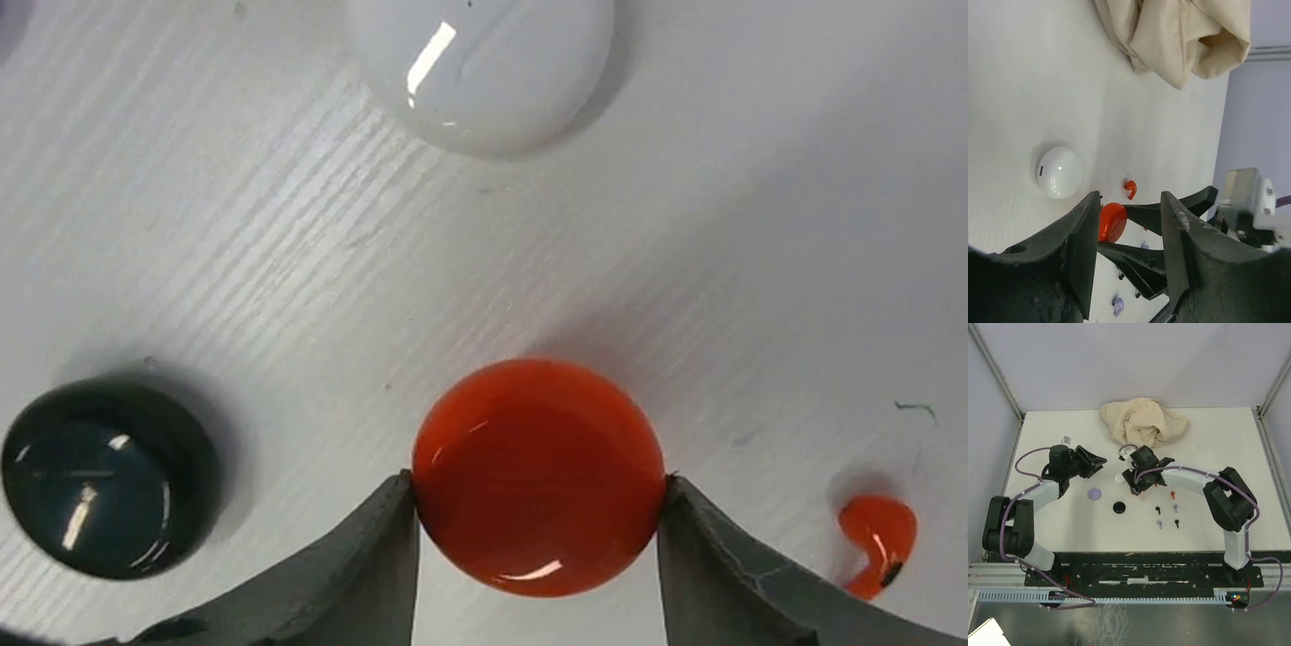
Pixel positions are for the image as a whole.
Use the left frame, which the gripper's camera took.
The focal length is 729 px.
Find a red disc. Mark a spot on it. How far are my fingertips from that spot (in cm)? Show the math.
Where the fingertips would meet: pixel (541, 490), depth ≈ 14.9 cm
Red disc: pixel (536, 477), depth ≈ 13.1 cm
Ahead = object depth − fingertip depth = 13.1 − 14.9 = -1.8 cm
Right of the fingertips ≈ -0.1 cm
Down from the fingertips ≈ -0.4 cm
Total distance = √(ahead² + right² + down²) = √((-1.8)² + (-0.1)² + (-0.4)²) = 1.8 cm
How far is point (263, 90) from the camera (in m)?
0.15
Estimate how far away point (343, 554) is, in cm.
10.1
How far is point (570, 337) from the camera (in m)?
0.16
